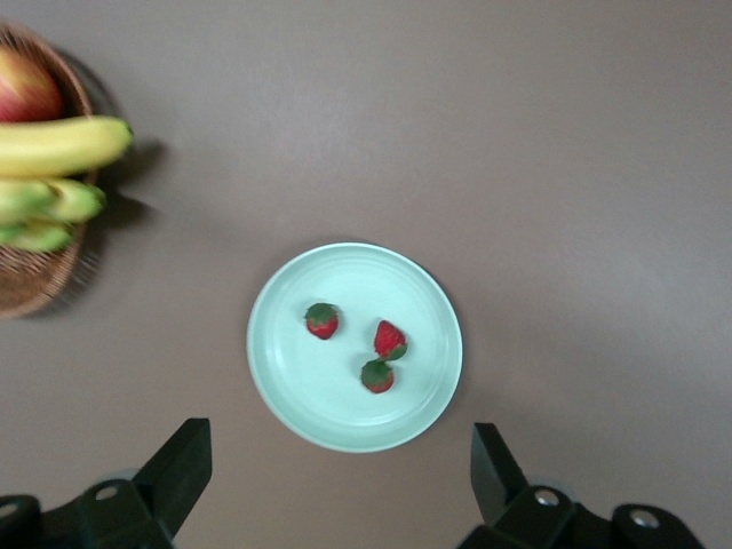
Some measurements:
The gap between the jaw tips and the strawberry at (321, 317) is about 24.2 cm.
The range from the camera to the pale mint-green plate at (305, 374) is 43.9 cm.
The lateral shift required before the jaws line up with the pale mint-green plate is 5.3 cm to the left.
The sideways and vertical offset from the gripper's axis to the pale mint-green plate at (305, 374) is 5.3 cm to the left and 5.6 cm down.
